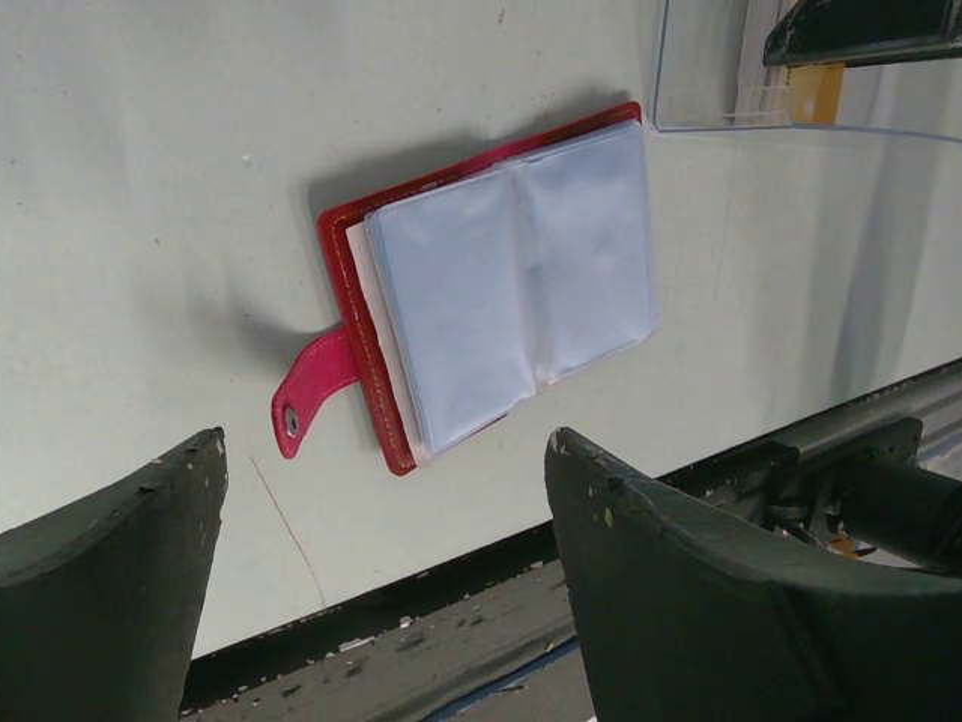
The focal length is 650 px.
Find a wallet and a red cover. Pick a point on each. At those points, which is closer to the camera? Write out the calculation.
Wallet: pixel (490, 259), depth ≈ 24.2 cm
Red cover: pixel (347, 214), depth ≈ 21.2 cm
Depths: 21.2 < 24.2
Closer: red cover
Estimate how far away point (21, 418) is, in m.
0.184
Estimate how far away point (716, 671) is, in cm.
7.1
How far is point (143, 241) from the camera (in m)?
0.190
